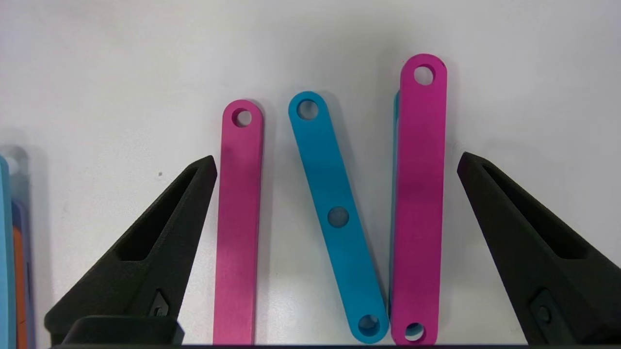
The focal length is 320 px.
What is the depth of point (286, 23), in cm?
15.1
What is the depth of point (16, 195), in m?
0.151
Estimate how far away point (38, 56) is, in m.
0.152
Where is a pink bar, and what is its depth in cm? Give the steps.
Position in the image: (242, 137)
Edges: (218, 221), (258, 223)
Apparent size = sqrt((258 - 218)^2 + (223 - 221)^2) = 40 px
Physical size: about 1.8 cm
Depth = focal length * physical size / apparent size = 320 * 1.8 / 40 = 14.4 cm
